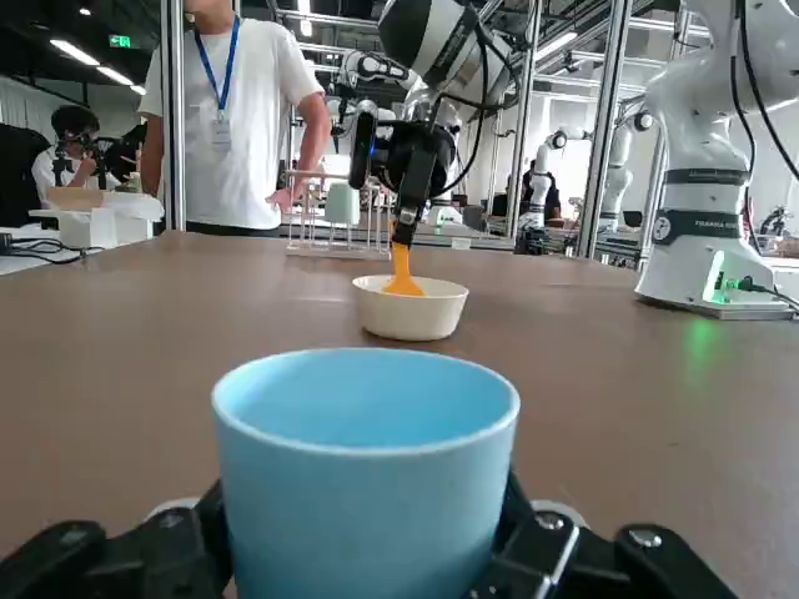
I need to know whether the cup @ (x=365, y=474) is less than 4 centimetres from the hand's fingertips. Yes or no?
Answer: No.
